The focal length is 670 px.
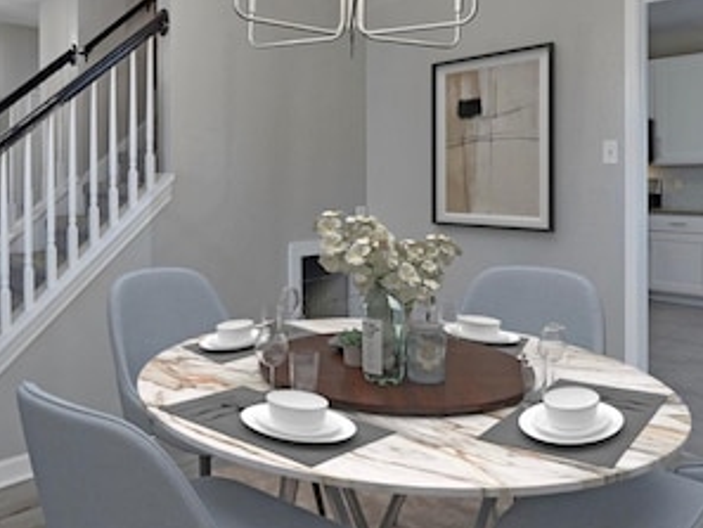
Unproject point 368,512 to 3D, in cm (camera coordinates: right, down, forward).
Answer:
(5, 88, 257)

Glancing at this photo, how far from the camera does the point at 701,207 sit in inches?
261

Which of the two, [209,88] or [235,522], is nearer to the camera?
[235,522]

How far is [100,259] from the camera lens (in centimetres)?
291

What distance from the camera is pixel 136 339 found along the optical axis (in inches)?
87.5

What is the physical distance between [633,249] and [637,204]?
210 millimetres

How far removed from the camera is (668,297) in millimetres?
6588

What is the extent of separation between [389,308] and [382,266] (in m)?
0.13

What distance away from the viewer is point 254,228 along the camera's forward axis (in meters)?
3.66

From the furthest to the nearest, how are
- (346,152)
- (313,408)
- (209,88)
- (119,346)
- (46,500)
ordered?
(346,152)
(209,88)
(119,346)
(313,408)
(46,500)

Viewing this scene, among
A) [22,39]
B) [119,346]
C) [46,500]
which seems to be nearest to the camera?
[46,500]

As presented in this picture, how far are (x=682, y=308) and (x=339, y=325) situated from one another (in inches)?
194

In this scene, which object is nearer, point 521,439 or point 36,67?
point 521,439

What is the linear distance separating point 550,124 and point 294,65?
1.45 m

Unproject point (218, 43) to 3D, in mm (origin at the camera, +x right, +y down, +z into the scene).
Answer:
(-693, -1150, 3330)

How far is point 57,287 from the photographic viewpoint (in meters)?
2.78

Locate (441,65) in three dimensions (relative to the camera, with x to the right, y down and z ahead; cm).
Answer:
(51, -116, 380)

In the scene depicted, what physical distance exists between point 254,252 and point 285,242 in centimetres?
23

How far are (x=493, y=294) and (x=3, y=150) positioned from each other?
1959 millimetres

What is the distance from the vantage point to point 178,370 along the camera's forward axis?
1844 mm

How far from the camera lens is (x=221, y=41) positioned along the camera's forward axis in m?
3.34

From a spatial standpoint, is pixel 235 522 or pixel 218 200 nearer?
pixel 235 522

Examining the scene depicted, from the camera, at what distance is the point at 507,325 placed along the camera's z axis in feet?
8.32
